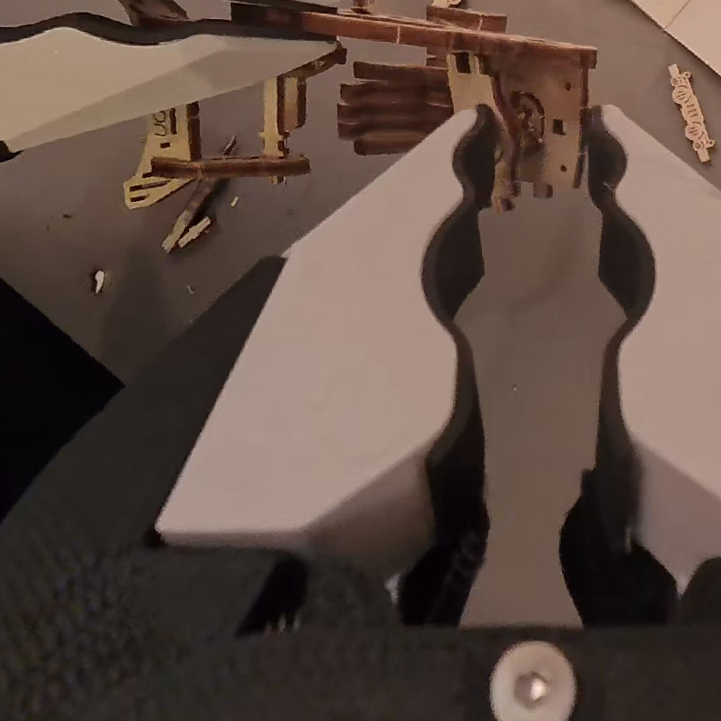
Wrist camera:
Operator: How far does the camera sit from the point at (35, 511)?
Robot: 7.8 centimetres.
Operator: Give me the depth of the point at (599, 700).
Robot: 5.4 centimetres.
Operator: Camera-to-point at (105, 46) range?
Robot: 14.4 centimetres.
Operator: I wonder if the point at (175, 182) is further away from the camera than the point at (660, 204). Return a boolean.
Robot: True
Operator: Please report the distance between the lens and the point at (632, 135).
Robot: 10.8 centimetres.
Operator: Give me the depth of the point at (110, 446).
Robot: 8.2 centimetres.
